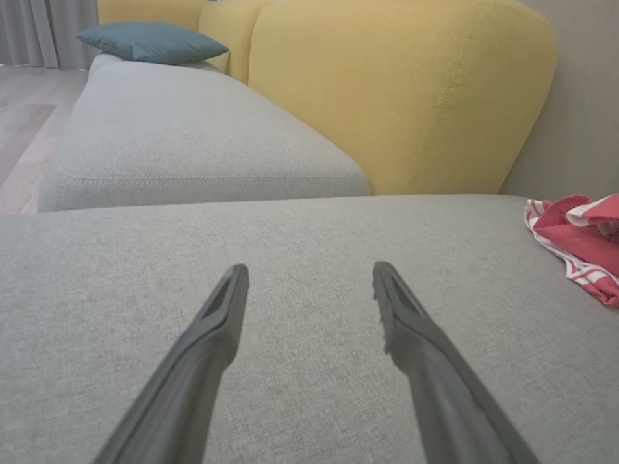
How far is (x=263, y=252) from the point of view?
0.850ft

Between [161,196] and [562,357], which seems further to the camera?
[161,196]

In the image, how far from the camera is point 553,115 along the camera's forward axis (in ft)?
2.162

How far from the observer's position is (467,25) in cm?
52.0

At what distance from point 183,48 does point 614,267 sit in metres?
1.594

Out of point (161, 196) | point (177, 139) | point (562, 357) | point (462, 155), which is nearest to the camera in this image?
point (562, 357)

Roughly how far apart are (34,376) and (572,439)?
0.280 metres

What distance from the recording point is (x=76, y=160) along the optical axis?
0.445 metres

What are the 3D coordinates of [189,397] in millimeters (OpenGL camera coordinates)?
(-24, -33, -62)

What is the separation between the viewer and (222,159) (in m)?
0.518

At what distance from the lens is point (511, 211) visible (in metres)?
0.466

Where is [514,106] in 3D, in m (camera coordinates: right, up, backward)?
(0.391, 0.239, -0.604)

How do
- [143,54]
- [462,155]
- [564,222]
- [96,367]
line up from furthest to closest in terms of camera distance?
[143,54], [462,155], [564,222], [96,367]

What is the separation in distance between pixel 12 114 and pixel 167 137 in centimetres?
167.0

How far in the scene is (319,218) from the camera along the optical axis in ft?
1.104

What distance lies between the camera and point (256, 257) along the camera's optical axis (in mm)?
251

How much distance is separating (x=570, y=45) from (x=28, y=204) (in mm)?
1403

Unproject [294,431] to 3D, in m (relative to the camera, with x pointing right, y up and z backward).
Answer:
(-0.007, -0.093, -0.142)

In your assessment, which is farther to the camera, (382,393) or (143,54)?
(143,54)

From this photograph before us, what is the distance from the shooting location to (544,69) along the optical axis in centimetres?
59.4

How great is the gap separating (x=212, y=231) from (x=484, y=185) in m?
0.641

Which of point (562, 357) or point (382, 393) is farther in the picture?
point (562, 357)

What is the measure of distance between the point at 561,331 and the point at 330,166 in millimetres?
452
